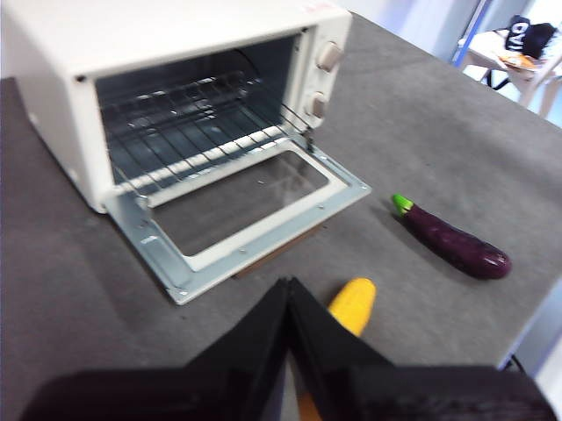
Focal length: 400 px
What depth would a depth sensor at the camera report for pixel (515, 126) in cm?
79.9
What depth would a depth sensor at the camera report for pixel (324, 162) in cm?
55.3
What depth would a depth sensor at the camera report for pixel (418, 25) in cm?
143.8
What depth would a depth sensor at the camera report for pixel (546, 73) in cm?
166.8
